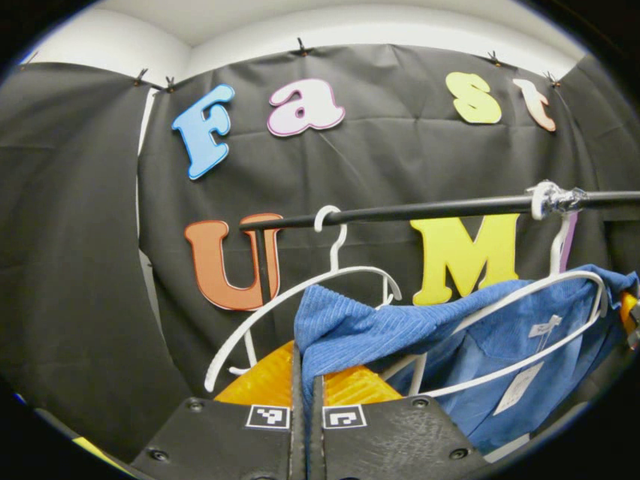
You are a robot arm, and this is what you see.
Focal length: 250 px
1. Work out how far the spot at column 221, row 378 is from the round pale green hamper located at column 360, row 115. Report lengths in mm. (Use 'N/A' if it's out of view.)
N/A
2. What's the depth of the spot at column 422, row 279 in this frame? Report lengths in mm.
Roughly 541 mm.
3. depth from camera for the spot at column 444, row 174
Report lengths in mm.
Roughly 517 mm.
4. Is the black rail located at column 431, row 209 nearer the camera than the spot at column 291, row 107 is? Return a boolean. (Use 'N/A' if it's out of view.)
True
